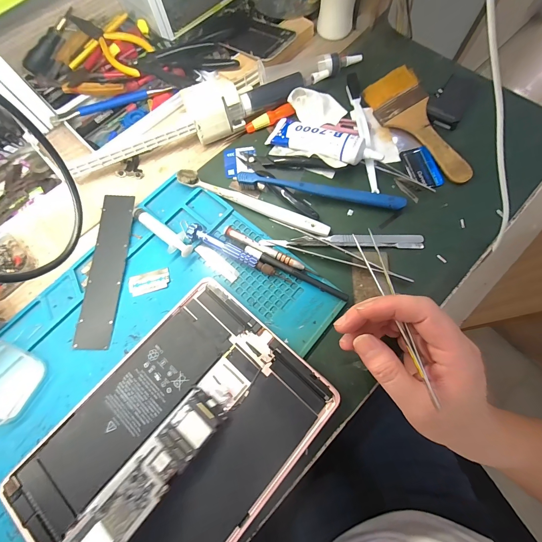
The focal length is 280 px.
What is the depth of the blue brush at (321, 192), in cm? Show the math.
Edges: (236, 177), (406, 204)
True size across the view: about 19.4 cm
Apparent size = sqrt((406 - 236)^2 + (204 - 177)^2) = 172 px
Distance from the camera = focal length * true size / apparent size = 280 * 19.4 / 172 = 31.6 cm
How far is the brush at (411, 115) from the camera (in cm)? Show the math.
Edges: (389, 71), (462, 183)
True size across the view: about 15.8 cm
Apparent size = sqrt((462 - 389)^2 + (183 - 71)^2) = 134 px
Distance from the camera = focal length * true size / apparent size = 280 * 15.8 / 134 = 33.0 cm
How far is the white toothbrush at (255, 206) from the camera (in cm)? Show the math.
Edges: (177, 172), (329, 233)
True size across the view: about 18.4 cm
Apparent size = sqrt((329 - 177)^2 + (233 - 172)^2) = 164 px
Distance from the camera = focal length * true size / apparent size = 280 * 18.4 / 164 = 31.4 cm
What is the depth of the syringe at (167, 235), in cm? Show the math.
Edges: (135, 210), (190, 253)
True size across the view: about 7.6 cm
Apparent size = sqrt((190 - 135)^2 + (253 - 210)^2) = 70 px
Distance from the camera = focal length * true size / apparent size = 280 * 7.6 / 70 = 30.4 cm
